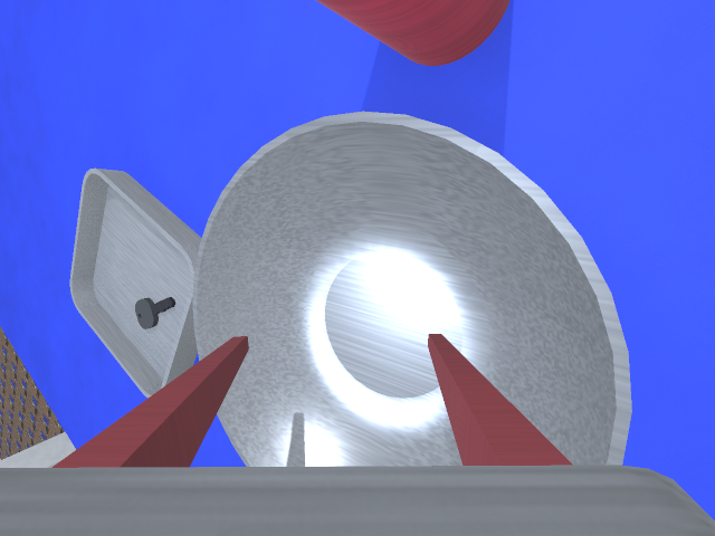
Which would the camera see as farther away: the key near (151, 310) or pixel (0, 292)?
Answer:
pixel (0, 292)
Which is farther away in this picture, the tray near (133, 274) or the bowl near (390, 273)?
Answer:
the tray
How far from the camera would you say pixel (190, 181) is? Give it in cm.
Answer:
about 22.0 cm
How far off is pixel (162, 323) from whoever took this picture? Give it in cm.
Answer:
about 25.4 cm
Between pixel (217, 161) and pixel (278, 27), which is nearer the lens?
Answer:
pixel (278, 27)
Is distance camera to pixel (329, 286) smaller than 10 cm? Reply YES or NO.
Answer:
NO
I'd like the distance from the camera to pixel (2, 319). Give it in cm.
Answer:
about 45.2 cm
